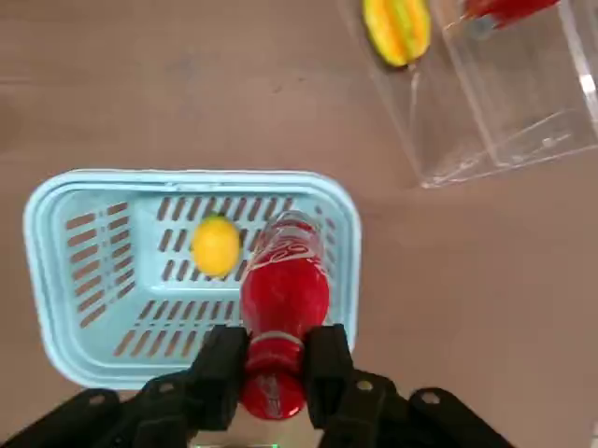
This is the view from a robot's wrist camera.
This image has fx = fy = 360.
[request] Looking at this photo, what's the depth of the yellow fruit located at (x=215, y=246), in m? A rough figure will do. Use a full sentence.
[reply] The yellow fruit located at (x=215, y=246) appears at a camera distance of 0.48 metres.
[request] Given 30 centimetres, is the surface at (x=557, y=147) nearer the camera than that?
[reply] No
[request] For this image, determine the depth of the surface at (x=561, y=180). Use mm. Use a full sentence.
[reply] The camera is separated from the surface at (x=561, y=180) by 534 millimetres.
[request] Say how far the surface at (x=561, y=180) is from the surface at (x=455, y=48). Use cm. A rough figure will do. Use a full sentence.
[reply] The surface at (x=561, y=180) and the surface at (x=455, y=48) are 25 centimetres apart.
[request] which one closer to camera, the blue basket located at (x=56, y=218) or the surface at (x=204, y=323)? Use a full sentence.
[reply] When the blue basket located at (x=56, y=218) and the surface at (x=204, y=323) are compared by distance to the camera, the closer is the blue basket located at (x=56, y=218).
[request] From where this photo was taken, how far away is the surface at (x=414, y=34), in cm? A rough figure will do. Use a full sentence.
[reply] The estimated depth of the surface at (x=414, y=34) from the camera is 43 centimetres.
